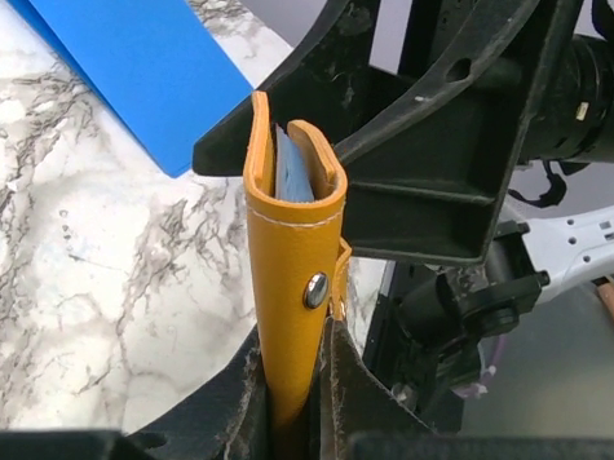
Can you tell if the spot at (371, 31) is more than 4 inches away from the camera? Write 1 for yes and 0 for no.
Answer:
1
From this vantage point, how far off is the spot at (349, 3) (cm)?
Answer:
23.5 centimetres
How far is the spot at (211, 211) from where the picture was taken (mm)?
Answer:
488 millimetres
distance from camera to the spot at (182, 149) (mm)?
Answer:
501 millimetres
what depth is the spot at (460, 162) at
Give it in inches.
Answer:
7.3 inches
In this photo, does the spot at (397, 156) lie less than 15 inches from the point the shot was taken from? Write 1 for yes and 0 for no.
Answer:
1
